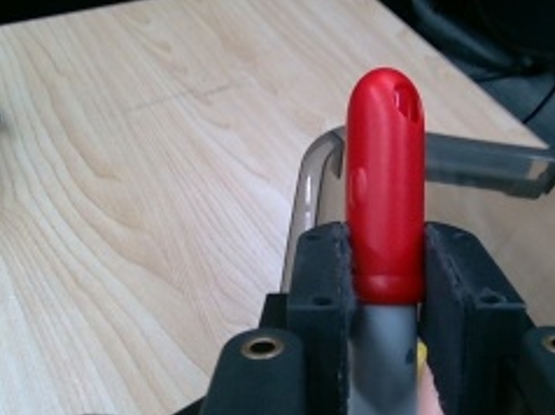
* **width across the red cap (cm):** 1.7
